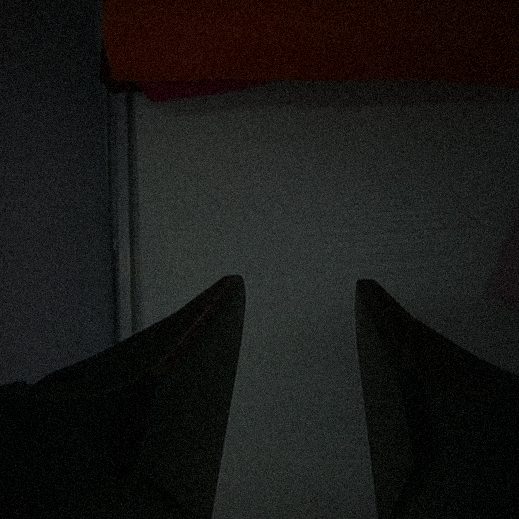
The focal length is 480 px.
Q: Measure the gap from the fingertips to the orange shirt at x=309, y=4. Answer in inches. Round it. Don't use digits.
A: Eight inches
